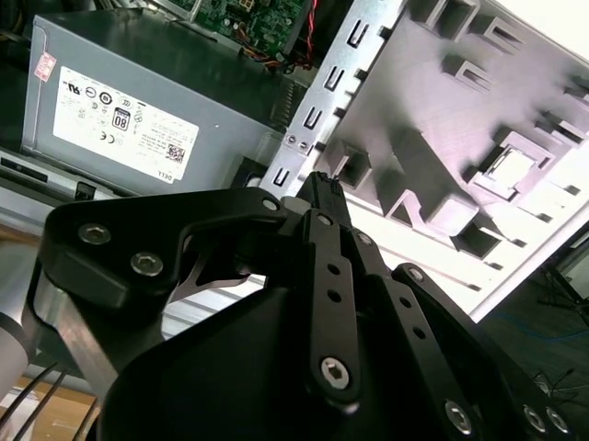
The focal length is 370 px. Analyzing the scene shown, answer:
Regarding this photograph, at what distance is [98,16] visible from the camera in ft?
0.729

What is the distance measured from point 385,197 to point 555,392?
2.287 m

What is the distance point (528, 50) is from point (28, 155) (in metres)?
0.394

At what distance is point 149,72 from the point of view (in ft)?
0.630

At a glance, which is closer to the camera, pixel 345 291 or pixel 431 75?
pixel 345 291

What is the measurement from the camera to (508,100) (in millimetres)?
339

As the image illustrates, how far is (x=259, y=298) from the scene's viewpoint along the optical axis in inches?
3.35

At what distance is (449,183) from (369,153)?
0.428ft

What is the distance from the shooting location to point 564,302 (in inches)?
62.22

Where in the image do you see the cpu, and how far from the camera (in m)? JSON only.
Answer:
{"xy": [515, 165], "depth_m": 0.359}

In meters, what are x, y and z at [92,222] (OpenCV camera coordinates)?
(-0.043, 0.001, 0.078)

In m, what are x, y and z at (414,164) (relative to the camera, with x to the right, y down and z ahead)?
(0.106, -0.047, 0.318)

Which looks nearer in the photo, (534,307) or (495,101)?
(495,101)

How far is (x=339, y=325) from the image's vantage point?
2.97 inches

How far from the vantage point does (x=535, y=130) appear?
0.351 m

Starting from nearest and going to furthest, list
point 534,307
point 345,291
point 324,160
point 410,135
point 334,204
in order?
1. point 345,291
2. point 334,204
3. point 410,135
4. point 324,160
5. point 534,307

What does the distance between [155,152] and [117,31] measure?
0.076 m

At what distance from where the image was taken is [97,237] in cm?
7.5
